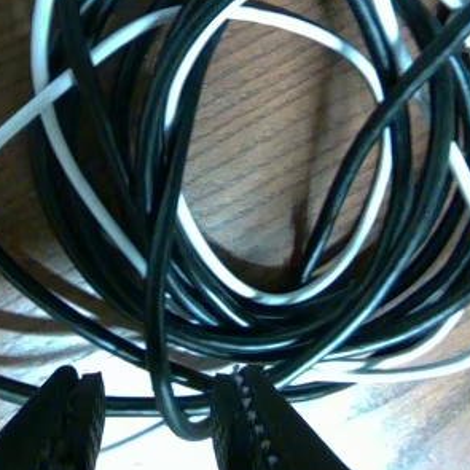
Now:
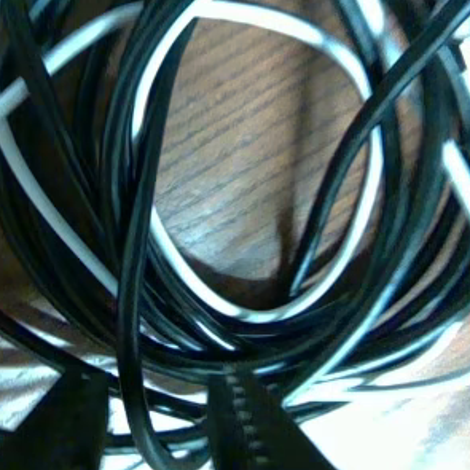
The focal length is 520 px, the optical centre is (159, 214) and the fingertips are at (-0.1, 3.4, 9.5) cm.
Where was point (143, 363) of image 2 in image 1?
[166, 337]
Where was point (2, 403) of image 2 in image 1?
[31, 368]
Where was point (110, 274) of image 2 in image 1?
[140, 255]
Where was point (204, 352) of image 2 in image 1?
[221, 328]
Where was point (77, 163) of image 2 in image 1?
[116, 150]
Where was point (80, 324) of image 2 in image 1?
[110, 298]
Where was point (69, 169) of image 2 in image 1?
[109, 156]
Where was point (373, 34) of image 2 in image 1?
[388, 42]
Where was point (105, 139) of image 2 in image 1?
[142, 130]
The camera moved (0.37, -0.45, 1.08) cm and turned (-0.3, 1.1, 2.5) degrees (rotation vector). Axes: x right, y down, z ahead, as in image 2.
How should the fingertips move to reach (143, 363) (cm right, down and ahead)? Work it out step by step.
Match in image 1: (166, 337)
Lens distortion: small
Corrected for the turn = (166, 337) rotated by (0.3, -1.1, -2.5) degrees = (161, 334)
Parallax in y = 334 - 363 = -29 px
Pixels from centre = 334 - 214 = 120 px
Depth = (focal length * move down - pixels from centre * move ahead) / parallax = (520 * (-0.45) - 120 * 1.08) / (-29) = (-234 - 129.6) / (-29) = -363.6 / (-29) = 12.5 cm
Right of the camera = (x - centre x) * depth / focal length = (143 - 159) * 12.5 / 520 = -0.4 cm
Down from the camera = (y - centre y) * depth / focal length = (363 - 214) * 12.5 / 520 = 3.6 cm
Offset = (right, down, depth) - fingertips = (-0.4, 3.6, 12.5) - (-0.1, 3.4, 9.5) = (-0.3, 0.2, 3.0) cm
Would closing now pinch that exact spot? no
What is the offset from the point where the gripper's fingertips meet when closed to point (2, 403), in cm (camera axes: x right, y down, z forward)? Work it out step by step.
Match in image 1: (31, 368)
Lens distortion: small
Corrected for the turn = (31, 368) rotated by (0.3, -1.1, -2.5) degrees = (27, 371)
Parallax in y = 371 - 403 = -32 px
Pixels from centre = 371 - 214 = 157 px
Depth = (focal length * move down - pixels from centre * move ahead) / parallax = (520 * (-0.45) - 157 * 1.08) / (-32) = (-234 - 169.56) / (-32) = -403.56 / (-32) = 12.6 cm
Right of the camera = (x - centre x) * depth / focal length = (2 - 159) * 12.6 / 520 = -3.8 cm
Down from the camera = (y - centre y) * depth / focal length = (403 - 214) * 12.6 / 520 = 4.6 cm
Offset = (right, down, depth) - fingertips = (-3.8, 4.6, 12.6) - (-0.1, 3.4, 9.5) = (-3.7, 1.2, 3.1) cm
Would closing now pinch that exact spot? no
